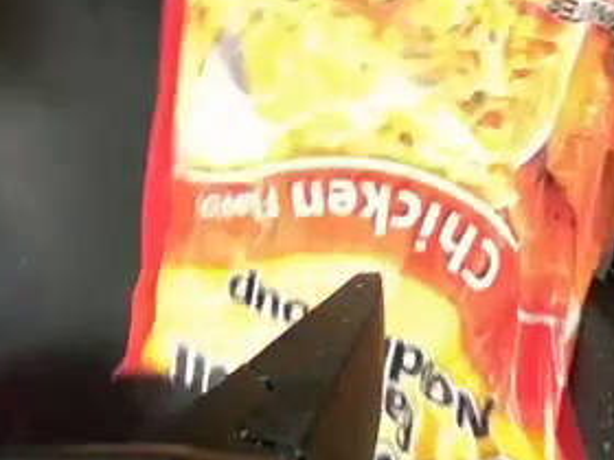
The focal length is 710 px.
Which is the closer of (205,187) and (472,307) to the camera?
(472,307)

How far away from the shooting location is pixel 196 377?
14.3 cm

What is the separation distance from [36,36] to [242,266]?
12.8 cm

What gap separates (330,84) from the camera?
0.397ft

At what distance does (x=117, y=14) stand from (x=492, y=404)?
0.153 m

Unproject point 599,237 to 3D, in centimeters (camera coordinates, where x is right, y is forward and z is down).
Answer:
(4.2, 9.6, 0.1)

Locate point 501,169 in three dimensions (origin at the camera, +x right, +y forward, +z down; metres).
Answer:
(0.029, 0.103, -0.009)

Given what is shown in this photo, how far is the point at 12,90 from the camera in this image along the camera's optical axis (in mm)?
230

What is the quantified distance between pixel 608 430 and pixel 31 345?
204 mm

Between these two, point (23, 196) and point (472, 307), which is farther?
point (23, 196)

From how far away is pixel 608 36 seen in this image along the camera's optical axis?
97mm

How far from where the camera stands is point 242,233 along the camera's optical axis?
13.3cm

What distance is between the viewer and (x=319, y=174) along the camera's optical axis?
0.401 feet

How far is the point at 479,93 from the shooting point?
0.345 ft

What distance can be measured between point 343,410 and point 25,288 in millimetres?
192

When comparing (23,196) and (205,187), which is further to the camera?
(23,196)

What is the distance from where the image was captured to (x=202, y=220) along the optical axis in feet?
0.457

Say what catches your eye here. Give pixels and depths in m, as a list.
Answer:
- orange packet (468, 434): 0.108 m
